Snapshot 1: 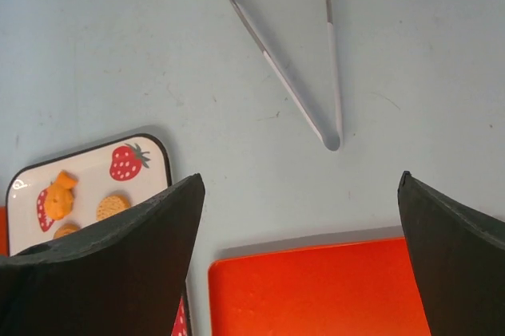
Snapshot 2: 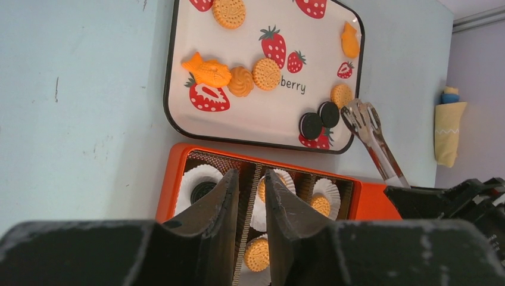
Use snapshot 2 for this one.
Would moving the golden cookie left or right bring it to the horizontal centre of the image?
Left
